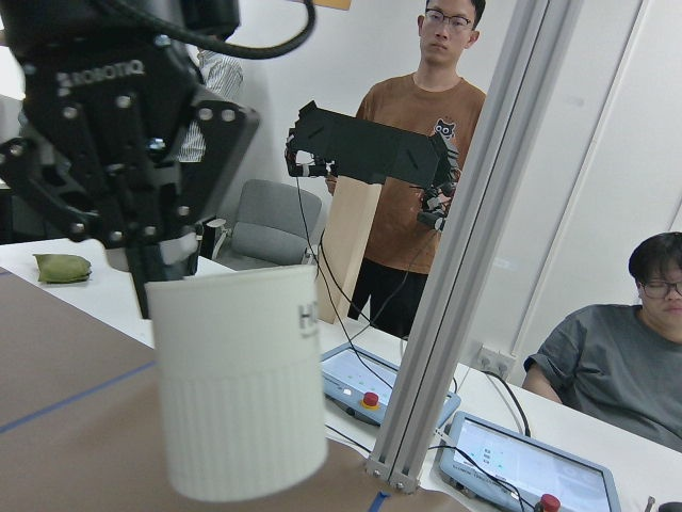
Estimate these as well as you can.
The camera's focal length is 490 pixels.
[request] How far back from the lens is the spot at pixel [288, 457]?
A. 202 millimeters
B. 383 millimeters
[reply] A
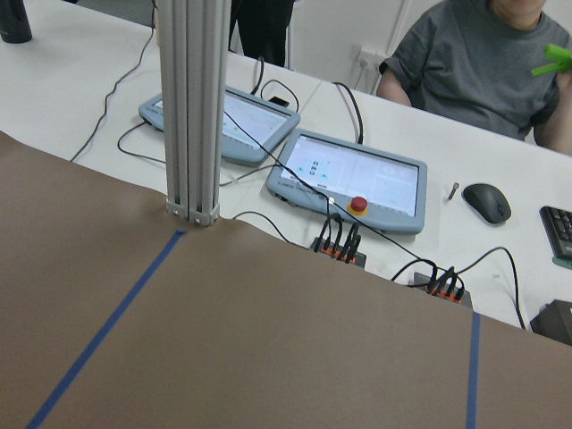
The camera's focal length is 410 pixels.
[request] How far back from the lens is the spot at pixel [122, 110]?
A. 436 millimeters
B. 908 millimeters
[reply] B
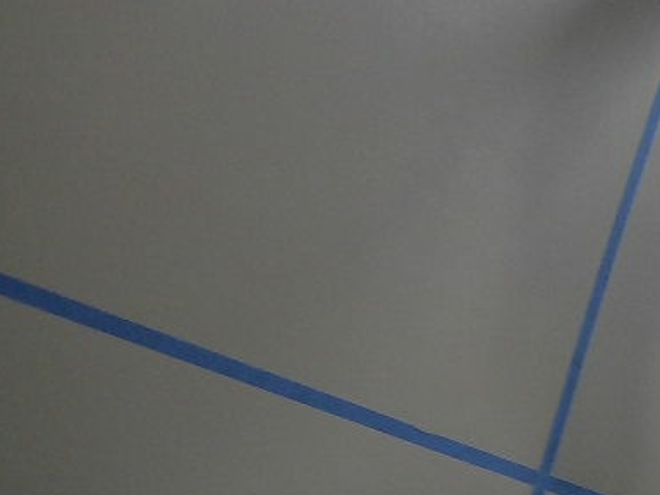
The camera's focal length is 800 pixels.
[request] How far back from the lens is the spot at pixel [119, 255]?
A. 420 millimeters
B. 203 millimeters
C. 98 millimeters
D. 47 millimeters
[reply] A
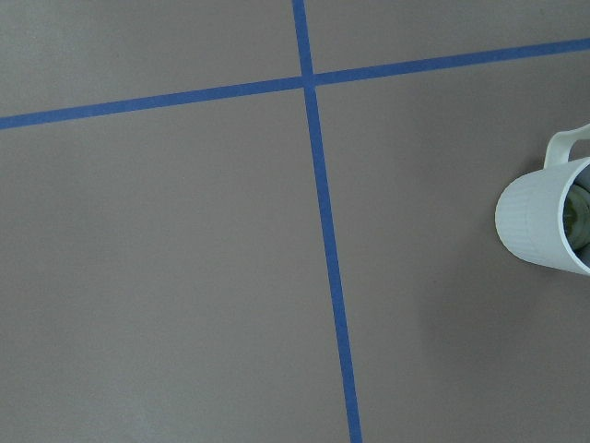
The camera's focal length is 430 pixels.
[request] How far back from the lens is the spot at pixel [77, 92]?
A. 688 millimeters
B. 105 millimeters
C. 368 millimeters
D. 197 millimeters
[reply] C
